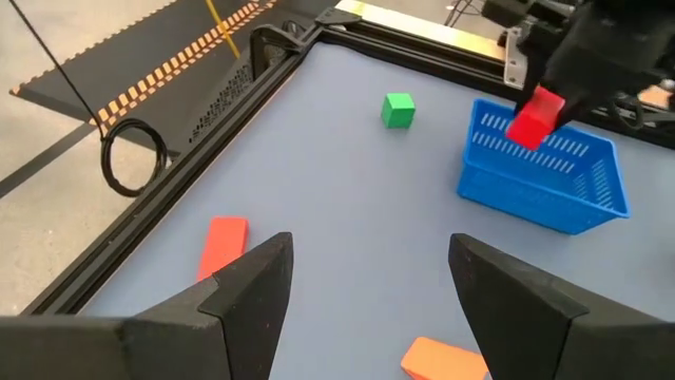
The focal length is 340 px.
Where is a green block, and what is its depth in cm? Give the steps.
Position in the image: (399, 105)
Edge pixels: (398, 93), (398, 128)
Size in pixels = 128 - 93 = 35 px
Physical size ≈ 4.2 cm
Distance from the camera = focal length × physical size / size in pixels = 340 × 4.2 / 35 = 40.8 cm
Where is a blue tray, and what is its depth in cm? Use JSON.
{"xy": [563, 174], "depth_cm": 39.7}
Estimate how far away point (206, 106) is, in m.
0.837
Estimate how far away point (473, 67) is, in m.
0.518
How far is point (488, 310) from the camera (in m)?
0.083
